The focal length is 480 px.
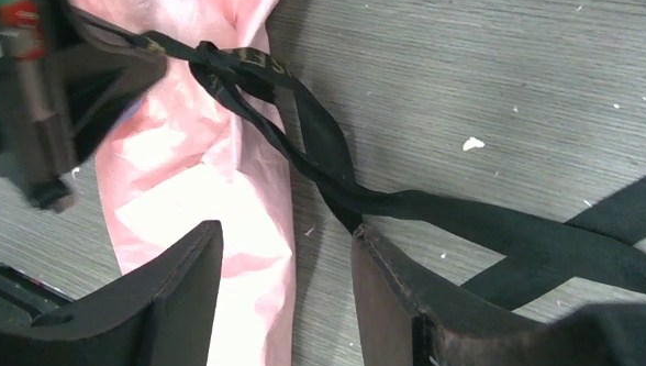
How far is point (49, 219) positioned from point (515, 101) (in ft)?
1.104

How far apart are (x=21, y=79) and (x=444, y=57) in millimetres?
202

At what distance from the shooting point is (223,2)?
0.848 ft

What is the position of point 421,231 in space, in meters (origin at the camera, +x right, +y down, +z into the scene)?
(0.054, 0.027, 0.270)

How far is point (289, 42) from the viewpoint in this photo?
11.22 inches

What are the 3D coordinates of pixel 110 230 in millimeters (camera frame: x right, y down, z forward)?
(-128, 28, 278)

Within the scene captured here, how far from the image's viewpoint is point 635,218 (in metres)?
0.239

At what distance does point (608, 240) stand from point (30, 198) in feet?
0.855

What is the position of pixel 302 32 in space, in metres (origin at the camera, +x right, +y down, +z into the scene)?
(-0.012, -0.090, 0.282)

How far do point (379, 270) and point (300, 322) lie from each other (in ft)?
0.677

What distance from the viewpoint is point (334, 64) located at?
0.278 meters

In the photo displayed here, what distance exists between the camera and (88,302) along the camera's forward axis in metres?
0.083

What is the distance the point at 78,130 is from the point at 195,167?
69mm

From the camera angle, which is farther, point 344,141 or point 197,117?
point 344,141

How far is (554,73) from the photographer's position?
24.4 cm

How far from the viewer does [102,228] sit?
0.341 metres

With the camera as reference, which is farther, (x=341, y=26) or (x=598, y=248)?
(x=341, y=26)

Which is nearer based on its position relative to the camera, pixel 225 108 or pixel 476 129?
pixel 225 108

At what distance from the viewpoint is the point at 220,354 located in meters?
0.247

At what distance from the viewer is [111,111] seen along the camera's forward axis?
0.211m

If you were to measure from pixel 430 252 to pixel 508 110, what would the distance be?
0.086 m
